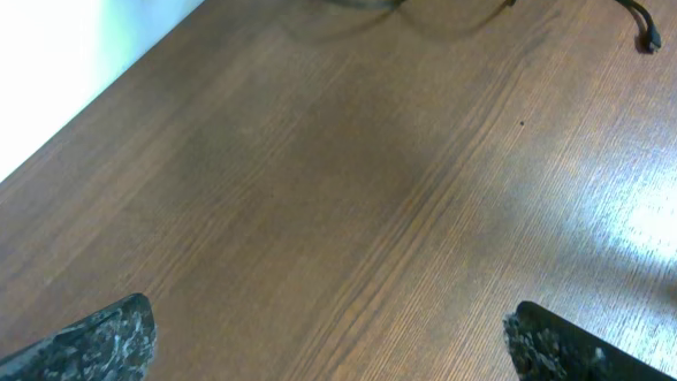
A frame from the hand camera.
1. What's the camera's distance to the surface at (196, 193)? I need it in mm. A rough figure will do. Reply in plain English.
The camera is 380 mm from the surface at (196, 193).
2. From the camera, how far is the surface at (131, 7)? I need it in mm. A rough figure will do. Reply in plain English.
439 mm from the camera.
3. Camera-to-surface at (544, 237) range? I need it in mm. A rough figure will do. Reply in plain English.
Approximately 327 mm.
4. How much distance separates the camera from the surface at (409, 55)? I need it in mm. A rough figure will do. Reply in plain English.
Approximately 435 mm.
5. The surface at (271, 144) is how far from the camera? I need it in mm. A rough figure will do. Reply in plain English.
398 mm or so.
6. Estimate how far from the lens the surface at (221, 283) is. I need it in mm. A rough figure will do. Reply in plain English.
Around 337 mm.
